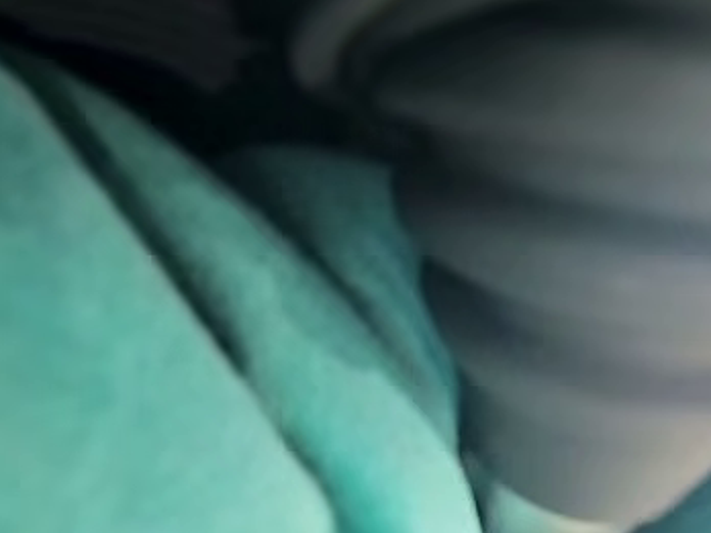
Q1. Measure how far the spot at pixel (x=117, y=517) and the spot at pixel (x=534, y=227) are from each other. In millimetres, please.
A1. Estimated: 66 mm.

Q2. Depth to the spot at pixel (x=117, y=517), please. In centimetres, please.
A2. About 7.9 cm from the camera.

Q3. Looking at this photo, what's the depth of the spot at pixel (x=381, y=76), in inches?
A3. I'd say 3.2 in.

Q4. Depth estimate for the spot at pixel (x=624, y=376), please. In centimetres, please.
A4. Somewhere near 8.5 cm.

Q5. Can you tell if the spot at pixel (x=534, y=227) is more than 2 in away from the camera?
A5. Yep

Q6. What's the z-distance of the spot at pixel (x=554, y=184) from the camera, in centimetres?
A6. The depth is 7.5 cm.

